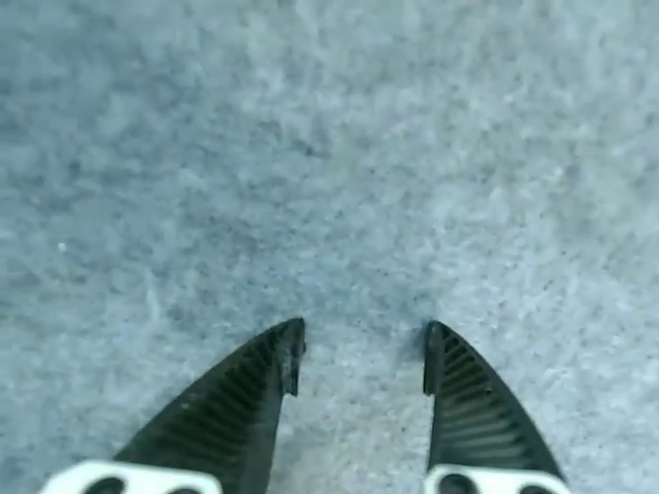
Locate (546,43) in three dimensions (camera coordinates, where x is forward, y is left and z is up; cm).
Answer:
(10.2, -4.5, 4.5)

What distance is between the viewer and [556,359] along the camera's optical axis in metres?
0.126

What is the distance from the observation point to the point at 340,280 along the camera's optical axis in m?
0.116

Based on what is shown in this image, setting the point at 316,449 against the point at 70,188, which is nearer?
the point at 70,188

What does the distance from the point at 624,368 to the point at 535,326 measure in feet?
0.100

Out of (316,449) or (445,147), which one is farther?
(316,449)

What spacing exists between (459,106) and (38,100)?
0.093m

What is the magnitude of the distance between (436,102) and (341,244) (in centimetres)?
3.9

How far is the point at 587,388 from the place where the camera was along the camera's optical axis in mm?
129

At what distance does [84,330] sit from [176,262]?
0.098ft

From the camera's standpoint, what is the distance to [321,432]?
129mm

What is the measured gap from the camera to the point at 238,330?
4.69 inches

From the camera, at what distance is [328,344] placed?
12.1 centimetres

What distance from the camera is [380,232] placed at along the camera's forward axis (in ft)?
0.372

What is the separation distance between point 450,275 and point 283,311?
4.3 cm

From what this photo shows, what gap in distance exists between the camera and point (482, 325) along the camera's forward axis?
0.398 ft

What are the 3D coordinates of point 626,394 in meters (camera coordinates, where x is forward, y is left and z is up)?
(0.131, -0.080, -0.041)

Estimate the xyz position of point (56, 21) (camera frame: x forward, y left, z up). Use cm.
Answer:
(9.7, 6.0, 4.7)

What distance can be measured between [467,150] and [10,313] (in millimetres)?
118

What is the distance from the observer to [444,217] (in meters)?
0.113
